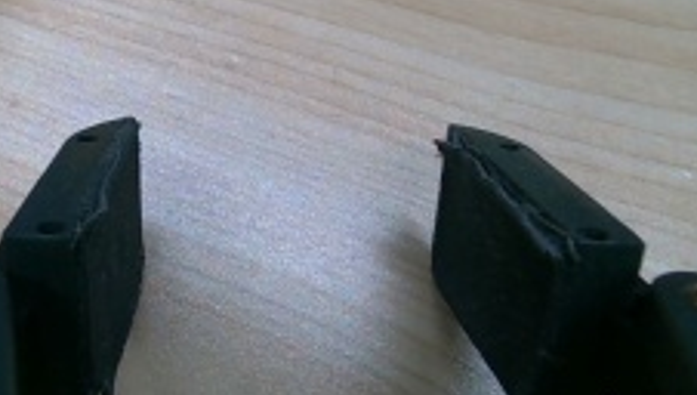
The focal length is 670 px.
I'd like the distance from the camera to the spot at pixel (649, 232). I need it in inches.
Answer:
4.8
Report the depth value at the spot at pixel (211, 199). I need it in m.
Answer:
0.111
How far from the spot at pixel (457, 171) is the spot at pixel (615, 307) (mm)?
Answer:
25
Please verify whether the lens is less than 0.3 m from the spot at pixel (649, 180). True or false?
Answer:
true
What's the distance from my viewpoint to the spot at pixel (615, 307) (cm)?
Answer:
7.4
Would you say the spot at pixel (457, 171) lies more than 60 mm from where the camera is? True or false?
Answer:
true
